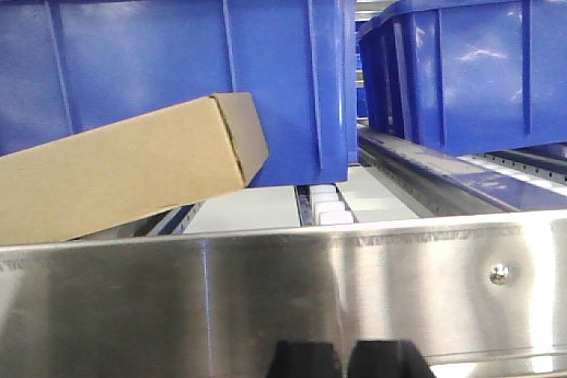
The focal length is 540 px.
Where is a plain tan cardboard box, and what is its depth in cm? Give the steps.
Position in the image: (100, 179)
Edges: (108, 126), (135, 219)
Span in the image = √((135 - 108)² + (219 - 126)²) = 97 px
Actual span ≈ 4.9 cm
Depth = focal length × actual span / span in the image = 540 × 4.9 / 97 = 27.3 cm
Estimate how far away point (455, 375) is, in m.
0.24
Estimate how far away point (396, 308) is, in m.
0.23
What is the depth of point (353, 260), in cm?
21.9
